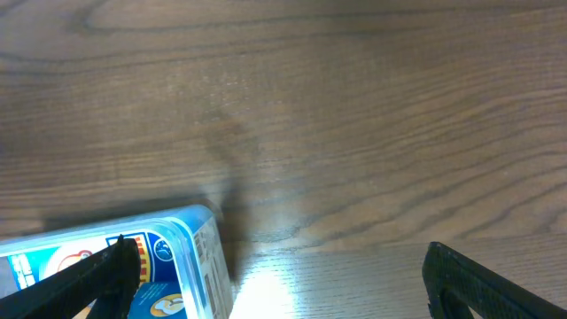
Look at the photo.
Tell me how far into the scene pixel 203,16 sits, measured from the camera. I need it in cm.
26.2 cm

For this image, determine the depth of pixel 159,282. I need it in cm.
23.8 cm

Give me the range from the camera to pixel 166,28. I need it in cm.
26.6 cm

